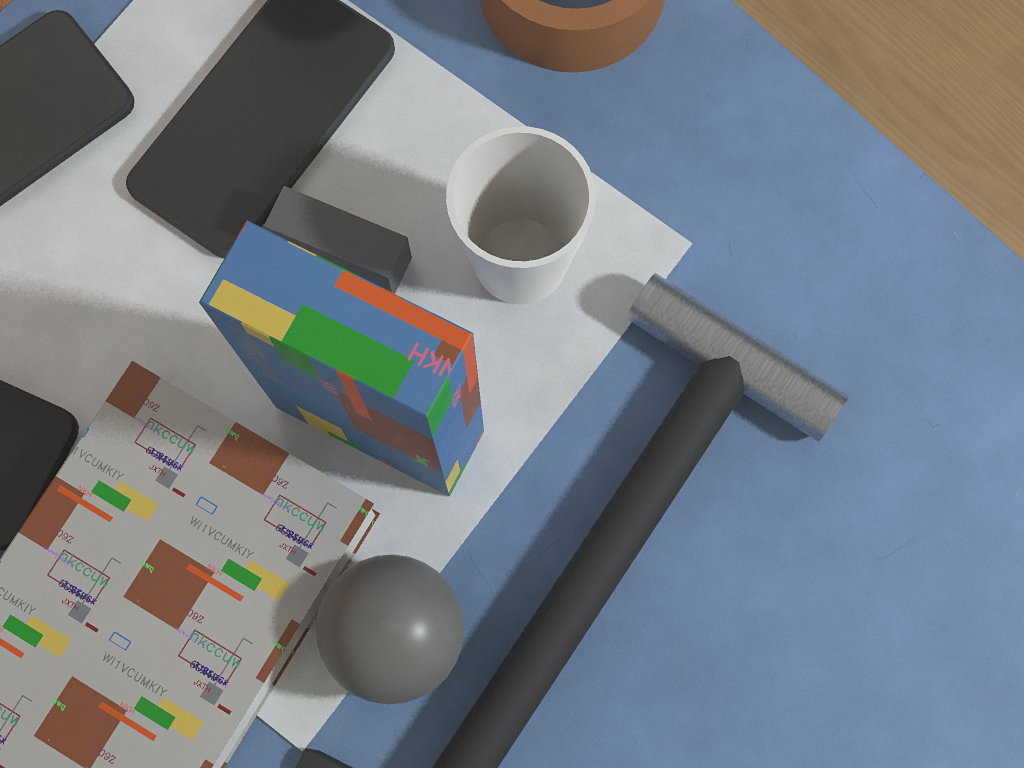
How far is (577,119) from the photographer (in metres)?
0.78

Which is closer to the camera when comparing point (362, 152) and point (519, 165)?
point (519, 165)

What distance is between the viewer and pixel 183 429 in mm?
704

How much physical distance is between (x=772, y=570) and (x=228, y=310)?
30.5 cm

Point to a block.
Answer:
(341, 238)

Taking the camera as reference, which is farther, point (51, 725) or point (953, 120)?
point (953, 120)

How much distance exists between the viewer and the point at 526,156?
69.5cm

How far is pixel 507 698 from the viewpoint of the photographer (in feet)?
2.24

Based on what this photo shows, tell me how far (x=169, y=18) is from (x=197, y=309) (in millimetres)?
159

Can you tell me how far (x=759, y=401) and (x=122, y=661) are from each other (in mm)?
319

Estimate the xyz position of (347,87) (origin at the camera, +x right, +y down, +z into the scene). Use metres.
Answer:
(-0.084, -0.151, 0.769)

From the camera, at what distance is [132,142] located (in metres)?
0.77

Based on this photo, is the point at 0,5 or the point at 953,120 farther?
the point at 953,120

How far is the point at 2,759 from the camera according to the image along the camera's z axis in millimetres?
670

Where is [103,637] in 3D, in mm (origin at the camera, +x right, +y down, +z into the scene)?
(-185, 115, 682)

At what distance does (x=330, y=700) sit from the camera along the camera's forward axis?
2.321ft

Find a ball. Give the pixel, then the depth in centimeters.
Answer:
[389, 629], 64.9 centimeters

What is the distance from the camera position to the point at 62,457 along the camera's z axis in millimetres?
728

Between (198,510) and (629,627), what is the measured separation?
209mm
